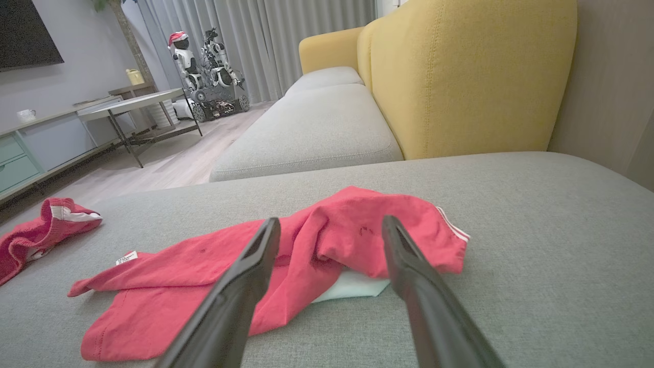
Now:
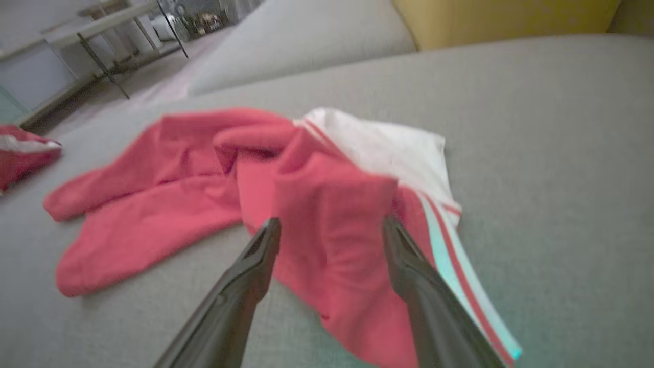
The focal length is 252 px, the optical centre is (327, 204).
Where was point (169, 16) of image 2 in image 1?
[190, 101]
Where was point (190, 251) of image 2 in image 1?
hidden
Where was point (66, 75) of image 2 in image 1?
[87, 143]
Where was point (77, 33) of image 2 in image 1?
[108, 110]
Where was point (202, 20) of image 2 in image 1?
[218, 106]
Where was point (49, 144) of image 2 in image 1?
[93, 215]
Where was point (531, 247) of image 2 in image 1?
[484, 323]
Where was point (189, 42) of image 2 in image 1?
[204, 123]
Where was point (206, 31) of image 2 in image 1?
[220, 115]
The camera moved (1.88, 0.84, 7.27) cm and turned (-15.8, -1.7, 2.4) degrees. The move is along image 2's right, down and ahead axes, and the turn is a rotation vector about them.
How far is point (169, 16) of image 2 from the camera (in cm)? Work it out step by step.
In image 1: (190, 101)
Lens distortion: too large to triangulate
Depth ≈ 269.0 cm
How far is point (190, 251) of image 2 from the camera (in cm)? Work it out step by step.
In image 1: hidden, so can't triangulate
Depth ≈ 19.1 cm
